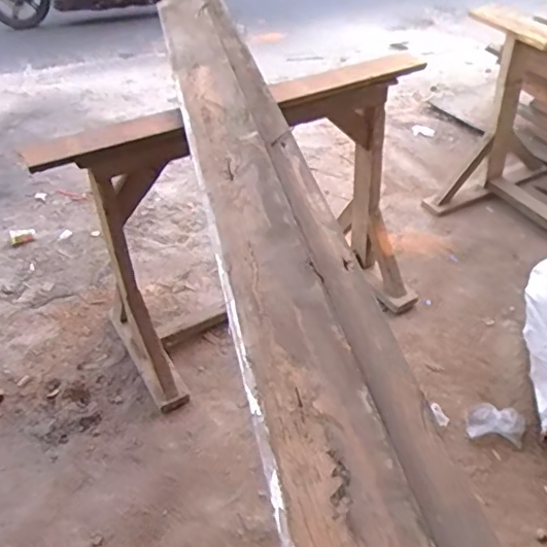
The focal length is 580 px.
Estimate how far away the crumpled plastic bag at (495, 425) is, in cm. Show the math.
Edge pixels: (466, 419), (525, 429)
True size ~ 17.0 cm
Apparent size = sqrt((525 - 466)**2 + (429 - 419)**2) = 60 px
Distance = focal length * true size / apparent size = 580 * 17.0 / 60 = 164.3 cm
